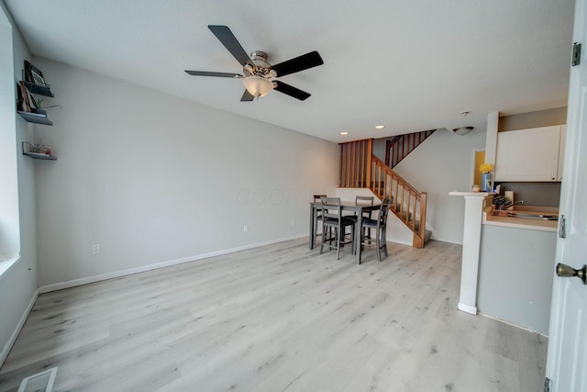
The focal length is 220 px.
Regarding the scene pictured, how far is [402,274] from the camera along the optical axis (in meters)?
2.94

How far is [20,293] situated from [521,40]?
14.7ft

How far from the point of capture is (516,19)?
151 centimetres

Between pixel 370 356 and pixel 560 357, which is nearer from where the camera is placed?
pixel 560 357

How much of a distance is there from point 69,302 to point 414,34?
3.85m

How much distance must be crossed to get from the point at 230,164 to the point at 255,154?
21.9 inches

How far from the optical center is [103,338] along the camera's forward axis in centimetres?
164

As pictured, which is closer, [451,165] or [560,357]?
[560,357]

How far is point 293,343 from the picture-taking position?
1610 millimetres

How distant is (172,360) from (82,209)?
81.1 inches

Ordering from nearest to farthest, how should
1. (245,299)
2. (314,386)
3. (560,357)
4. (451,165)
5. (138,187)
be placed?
(560,357) → (314,386) → (245,299) → (138,187) → (451,165)

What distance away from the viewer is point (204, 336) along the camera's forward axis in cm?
168

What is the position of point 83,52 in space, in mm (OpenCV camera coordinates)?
(-1972, -1346, 2045)

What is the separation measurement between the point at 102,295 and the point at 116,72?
7.87ft

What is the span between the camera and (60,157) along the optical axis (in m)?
2.29

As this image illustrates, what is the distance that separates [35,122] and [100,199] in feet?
3.00

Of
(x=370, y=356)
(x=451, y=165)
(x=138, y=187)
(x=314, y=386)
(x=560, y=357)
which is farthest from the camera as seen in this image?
(x=451, y=165)

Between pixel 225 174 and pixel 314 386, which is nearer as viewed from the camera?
pixel 314 386

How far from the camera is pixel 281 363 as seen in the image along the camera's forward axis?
4.70 ft

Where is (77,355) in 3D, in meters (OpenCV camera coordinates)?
(-1.46, 1.08, 1.47)

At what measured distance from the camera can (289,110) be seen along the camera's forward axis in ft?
11.3

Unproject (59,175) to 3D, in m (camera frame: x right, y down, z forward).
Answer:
(-2.47, -0.21, 2.29)

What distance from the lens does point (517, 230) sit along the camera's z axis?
187 centimetres
